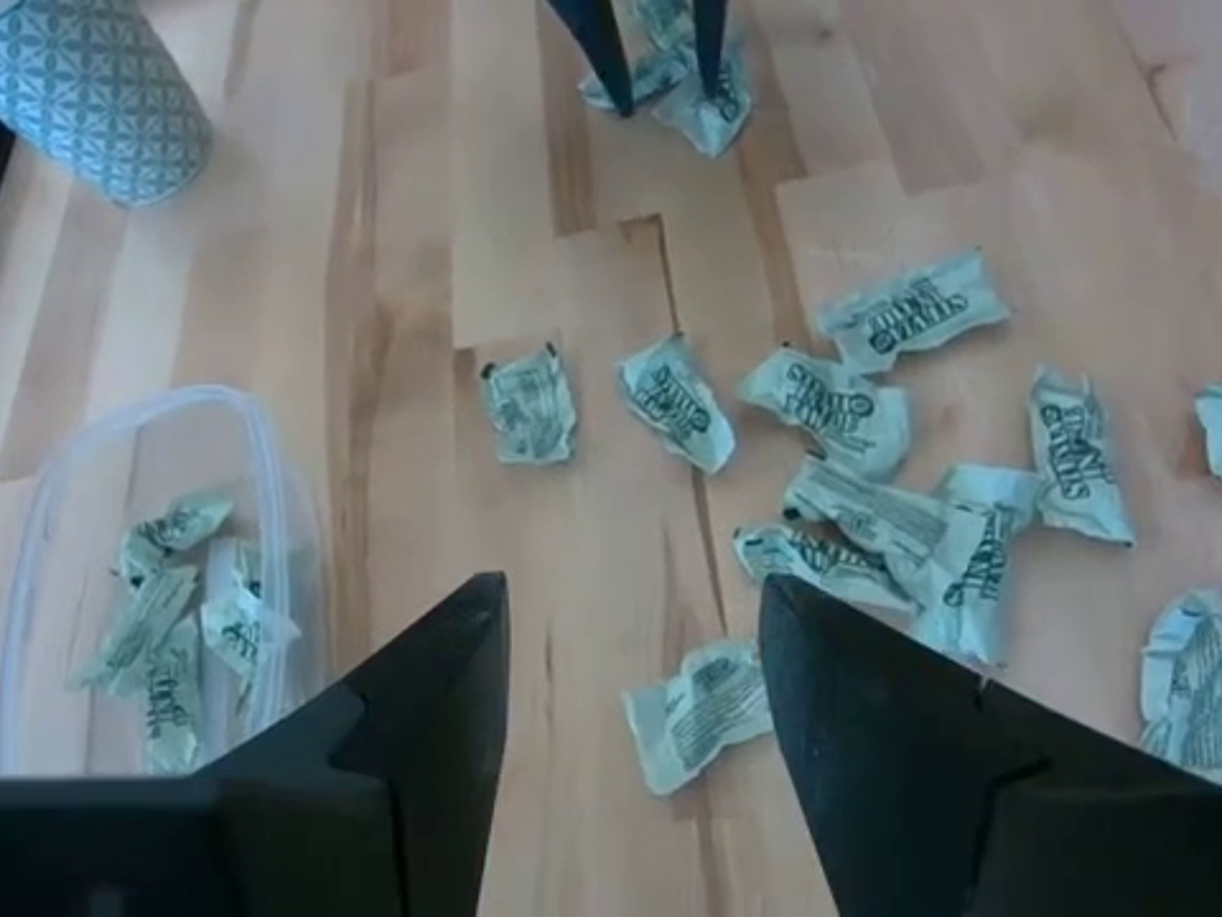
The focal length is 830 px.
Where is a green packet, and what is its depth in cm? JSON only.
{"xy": [851, 411], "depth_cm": 26.0}
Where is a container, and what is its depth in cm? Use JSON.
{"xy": [189, 444], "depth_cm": 33.7}
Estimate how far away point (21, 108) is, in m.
0.348
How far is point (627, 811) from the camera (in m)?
0.234
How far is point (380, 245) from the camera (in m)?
0.355
